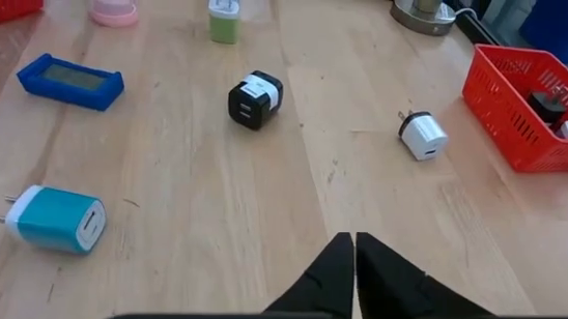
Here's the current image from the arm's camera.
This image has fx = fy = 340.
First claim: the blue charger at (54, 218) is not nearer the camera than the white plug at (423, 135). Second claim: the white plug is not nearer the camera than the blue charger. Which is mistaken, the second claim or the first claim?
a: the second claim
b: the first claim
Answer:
b
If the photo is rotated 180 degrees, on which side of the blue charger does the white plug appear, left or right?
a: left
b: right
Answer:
a
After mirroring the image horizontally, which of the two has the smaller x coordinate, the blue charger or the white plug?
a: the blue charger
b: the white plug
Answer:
b
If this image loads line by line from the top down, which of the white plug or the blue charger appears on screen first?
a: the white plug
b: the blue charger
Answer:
a
